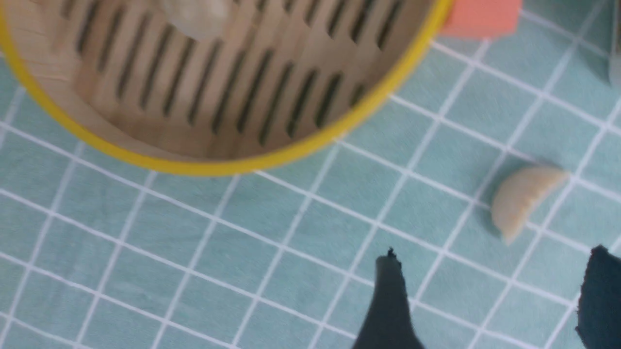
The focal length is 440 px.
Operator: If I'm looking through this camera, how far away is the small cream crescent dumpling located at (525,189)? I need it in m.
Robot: 0.272
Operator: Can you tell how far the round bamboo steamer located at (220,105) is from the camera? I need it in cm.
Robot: 25.2
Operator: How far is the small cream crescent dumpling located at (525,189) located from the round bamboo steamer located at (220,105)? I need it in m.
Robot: 0.190
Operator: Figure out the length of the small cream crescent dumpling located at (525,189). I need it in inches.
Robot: 1.9
